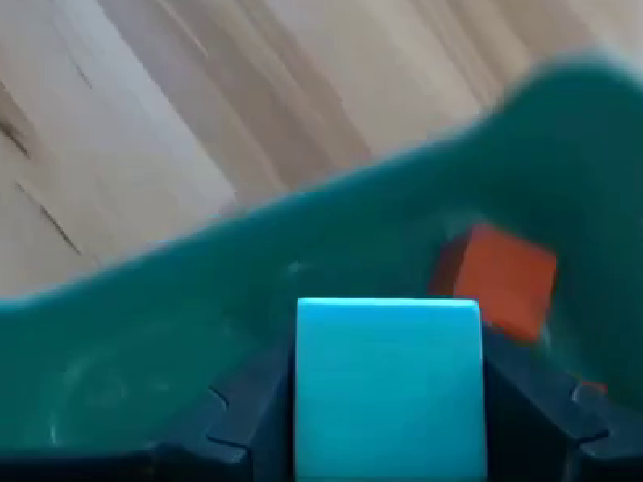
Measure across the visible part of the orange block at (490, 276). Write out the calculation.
Physical size: about 3.7 cm
Endpoints: (442, 256), (549, 301)
Apparent size = sqrt((549 - 442)^2 + (301 - 256)^2) = 116 px
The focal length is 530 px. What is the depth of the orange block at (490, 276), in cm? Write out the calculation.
Distance from the camera = focal length * physical size / apparent size = 530 * 3.7 / 116 = 16.9 cm
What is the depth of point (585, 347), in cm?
18.3
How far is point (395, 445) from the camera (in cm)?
8.4
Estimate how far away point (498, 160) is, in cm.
16.8
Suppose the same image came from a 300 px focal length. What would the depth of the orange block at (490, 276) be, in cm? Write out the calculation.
Distance from the camera = focal length * physical size / apparent size = 300 * 3.7 / 116 = 9.6 cm
